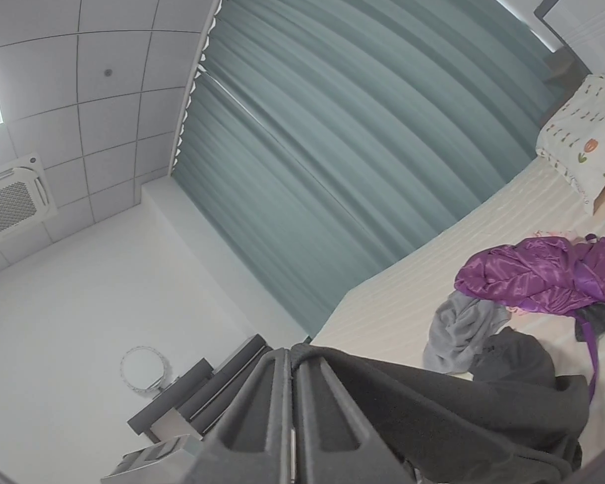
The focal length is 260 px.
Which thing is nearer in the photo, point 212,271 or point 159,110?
point 159,110

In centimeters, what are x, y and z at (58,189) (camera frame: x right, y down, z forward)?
(-243.0, -47.6, 188.1)

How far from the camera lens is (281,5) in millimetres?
1404

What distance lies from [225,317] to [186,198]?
1623 millimetres

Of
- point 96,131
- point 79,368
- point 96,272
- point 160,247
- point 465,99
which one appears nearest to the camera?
point 465,99

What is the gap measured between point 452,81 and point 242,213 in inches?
88.43

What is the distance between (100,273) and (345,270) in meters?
2.800

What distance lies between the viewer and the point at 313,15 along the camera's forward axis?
134.9 centimetres

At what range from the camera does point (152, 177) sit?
3000 millimetres

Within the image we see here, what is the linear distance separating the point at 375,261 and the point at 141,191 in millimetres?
3023

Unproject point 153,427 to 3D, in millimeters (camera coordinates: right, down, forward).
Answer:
(-1418, 1857, 1984)

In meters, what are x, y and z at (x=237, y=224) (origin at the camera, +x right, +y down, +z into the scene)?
(-0.739, -0.191, 2.877)

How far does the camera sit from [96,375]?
6.780 ft

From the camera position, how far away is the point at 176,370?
2.505 meters

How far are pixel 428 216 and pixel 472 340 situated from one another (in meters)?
1.307

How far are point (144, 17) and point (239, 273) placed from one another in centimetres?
275.9

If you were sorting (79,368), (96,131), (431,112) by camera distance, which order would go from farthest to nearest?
(79,368)
(96,131)
(431,112)

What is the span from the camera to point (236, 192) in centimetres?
261.3

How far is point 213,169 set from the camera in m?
2.657

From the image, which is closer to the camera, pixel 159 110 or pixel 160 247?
pixel 159 110

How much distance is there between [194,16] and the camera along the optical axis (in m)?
1.587

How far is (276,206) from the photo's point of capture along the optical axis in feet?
7.852

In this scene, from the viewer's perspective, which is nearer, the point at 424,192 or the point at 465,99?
the point at 465,99
